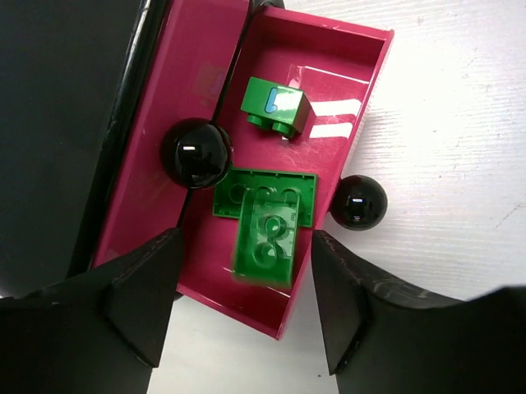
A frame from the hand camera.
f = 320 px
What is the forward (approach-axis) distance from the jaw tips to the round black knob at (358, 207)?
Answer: About 2.0 cm, forward only.
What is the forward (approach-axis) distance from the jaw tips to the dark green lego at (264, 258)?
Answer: About 0.9 cm, forward only.
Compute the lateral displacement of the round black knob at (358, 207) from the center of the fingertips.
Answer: It comes to 5.7 cm right.
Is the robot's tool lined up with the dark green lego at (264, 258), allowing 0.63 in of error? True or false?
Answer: false
